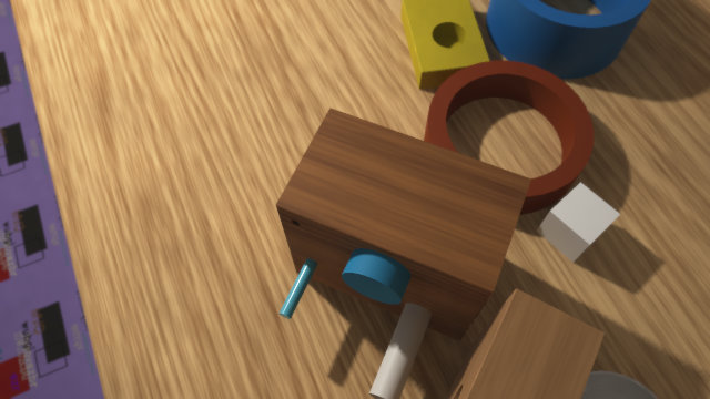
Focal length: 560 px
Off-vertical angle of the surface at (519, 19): 0°
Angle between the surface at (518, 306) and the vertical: 90°
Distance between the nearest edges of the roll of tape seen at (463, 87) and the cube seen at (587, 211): 0.004 m
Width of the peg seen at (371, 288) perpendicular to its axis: 0.028 m
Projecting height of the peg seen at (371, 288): 0.012 m
